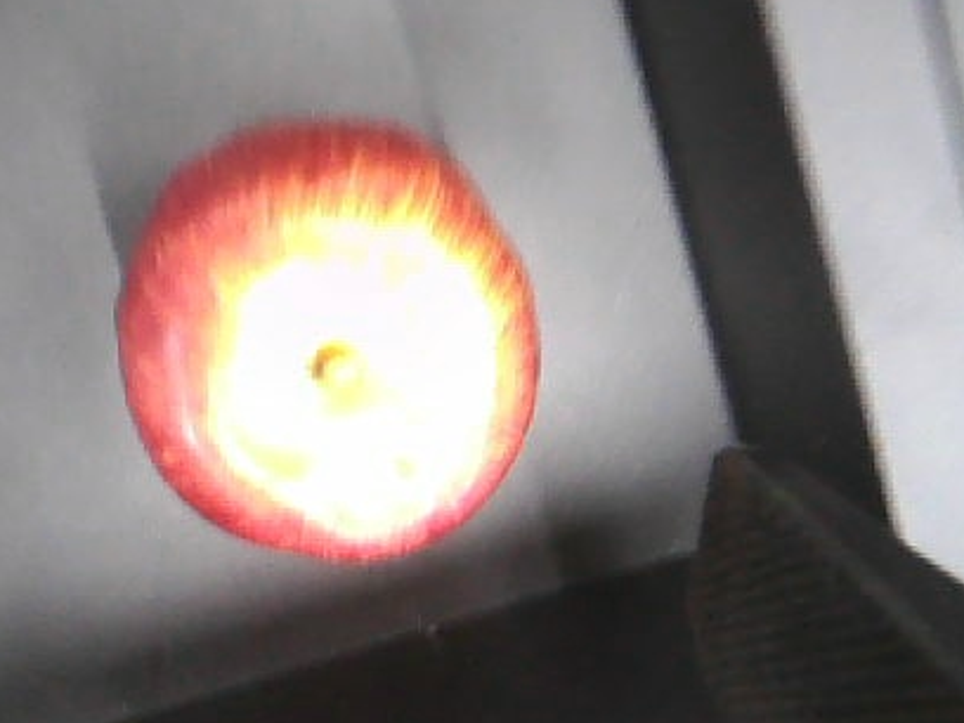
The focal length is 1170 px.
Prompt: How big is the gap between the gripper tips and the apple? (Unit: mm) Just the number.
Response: 69

